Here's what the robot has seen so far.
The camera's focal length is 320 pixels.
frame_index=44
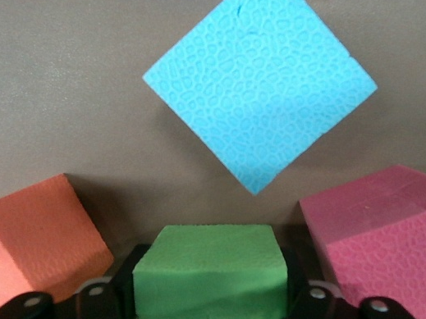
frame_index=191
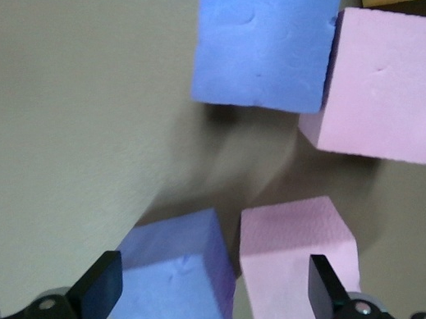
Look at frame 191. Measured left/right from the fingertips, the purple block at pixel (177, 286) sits 2cm left.
